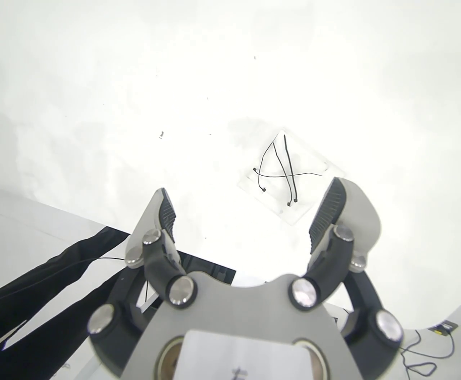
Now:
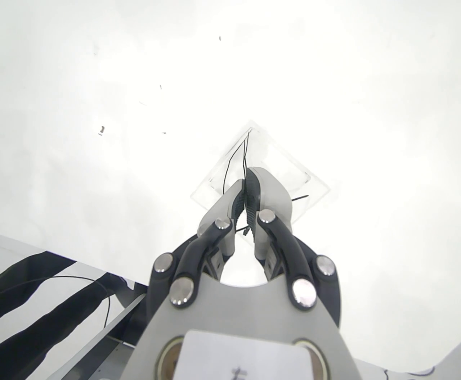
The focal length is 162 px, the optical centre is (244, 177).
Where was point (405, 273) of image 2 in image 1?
[412, 245]
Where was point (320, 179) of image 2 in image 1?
[337, 167]
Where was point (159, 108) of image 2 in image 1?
[206, 115]
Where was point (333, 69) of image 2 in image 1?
[349, 77]
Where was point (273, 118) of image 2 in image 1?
[298, 119]
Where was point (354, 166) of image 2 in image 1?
[366, 156]
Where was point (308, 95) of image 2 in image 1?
[328, 98]
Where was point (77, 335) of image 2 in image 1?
hidden
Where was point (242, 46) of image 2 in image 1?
[272, 63]
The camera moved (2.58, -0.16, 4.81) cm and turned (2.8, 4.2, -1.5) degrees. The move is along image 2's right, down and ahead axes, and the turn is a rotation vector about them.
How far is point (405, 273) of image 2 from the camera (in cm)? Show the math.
Same point in image 1: (412, 245)
Lens distortion: small
Without the rotation = (412, 245) rotated by (-2.8, -4.2, 1.5) degrees = (390, 253)
Shift in y = 253 - 273 = -20 px
Pixels from centre = 253 - 177 = 76 px
Depth = (focal length * move down - pixels from centre * move ahead) / shift = (162 * (-0.16) - 76 * 4.81) / (-20) = (-25.92 - 365.56) / (-20) = -391.48 / (-20) = 19.6 cm
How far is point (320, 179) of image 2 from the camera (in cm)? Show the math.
Same point in image 1: (337, 167)
Lens distortion: small
Without the rotation = (337, 167) rotated by (-2.8, -4.2, 1.5) degrees = (322, 177)
Shift in x = 322 - 320 = 2 px, too small to triangulate
Depth by eye ≈ 17.9 cm
